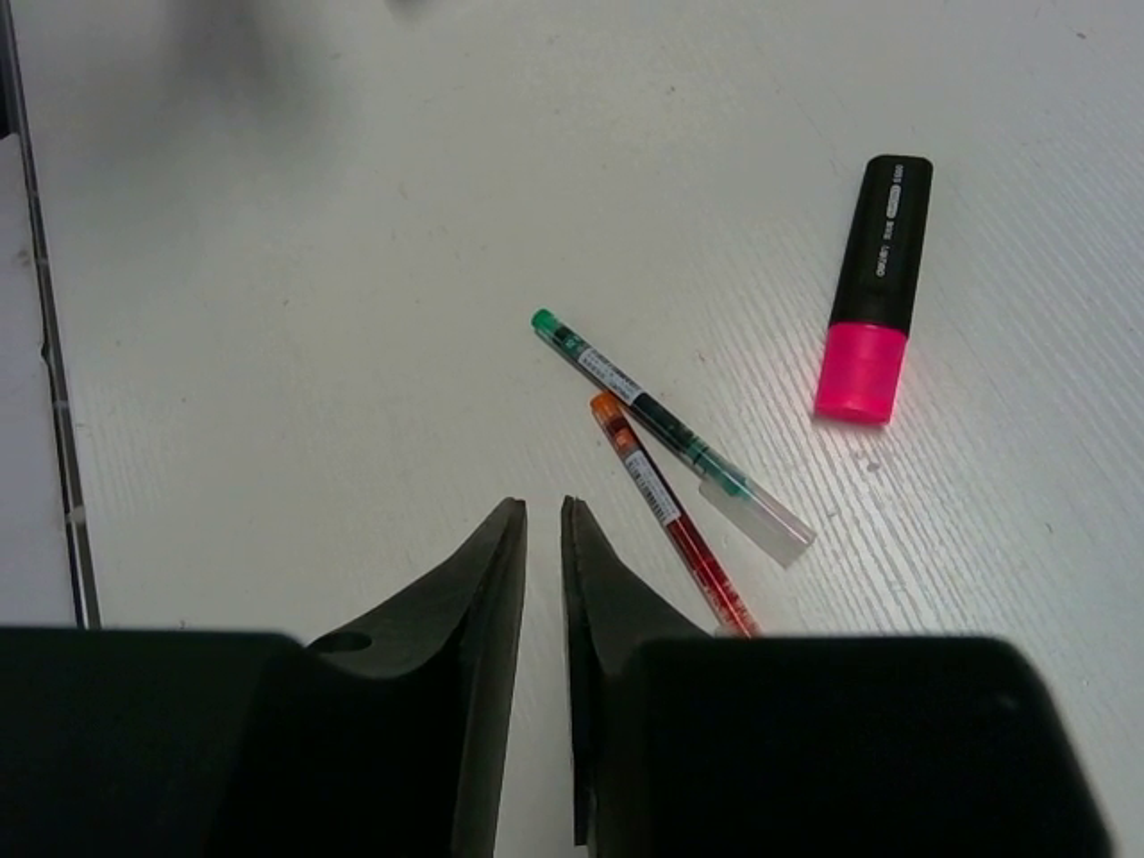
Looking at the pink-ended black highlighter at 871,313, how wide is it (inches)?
1.0 in.
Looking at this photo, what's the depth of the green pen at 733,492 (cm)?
25.9 cm.
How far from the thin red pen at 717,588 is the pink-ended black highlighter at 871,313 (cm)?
11.2 cm.
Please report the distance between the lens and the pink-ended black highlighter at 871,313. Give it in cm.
24.7 cm.
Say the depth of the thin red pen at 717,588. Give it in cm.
25.0 cm.
